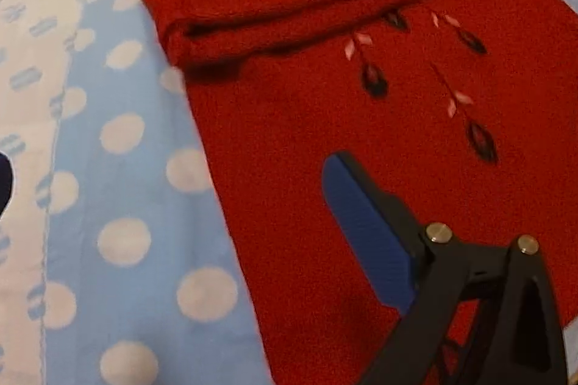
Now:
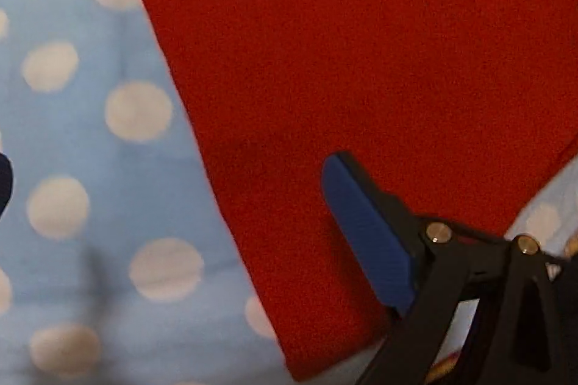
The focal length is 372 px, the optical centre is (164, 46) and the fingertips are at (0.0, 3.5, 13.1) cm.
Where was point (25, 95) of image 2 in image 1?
[99, 267]
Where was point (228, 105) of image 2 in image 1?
[288, 291]
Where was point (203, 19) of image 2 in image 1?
[271, 208]
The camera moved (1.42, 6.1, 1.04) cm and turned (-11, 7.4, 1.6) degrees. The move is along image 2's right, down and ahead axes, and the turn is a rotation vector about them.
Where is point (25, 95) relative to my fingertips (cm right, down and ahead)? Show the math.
Same point in image 1: (99, 267)
Lens distortion: too large to triangulate
Estimated depth ≈ 17.6 cm
Right of the camera ≈ -6.9 cm
Down from the camera ≈ 2.5 cm
Offset = (right, down, depth) - fingertips = (-6.9, 2.5, 17.6) - (0.0, 3.5, 13.1) = (-6.9, -1.0, 4.5) cm
If I closed now, would that point be between the fingertips? no
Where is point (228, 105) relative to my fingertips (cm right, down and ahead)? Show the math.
Same point in image 1: (288, 291)
Lens distortion: too large to triangulate
Estimated depth ≈ 15.6 cm
Right of the camera = (x - centre x) × depth / focal length = (228 - 164) × 15.6 / 372 = 2.7 cm
Down from the camera = (y - centre y) × depth / focal length = (105 - 46) × 15.6 / 372 = 2.5 cm
Offset = (right, down, depth) - fingertips = (2.7, 2.5, 15.6) - (0.0, 3.5, 13.1) = (2.7, -1.0, 2.5) cm
If I closed now, would that point be between the fingertips? no
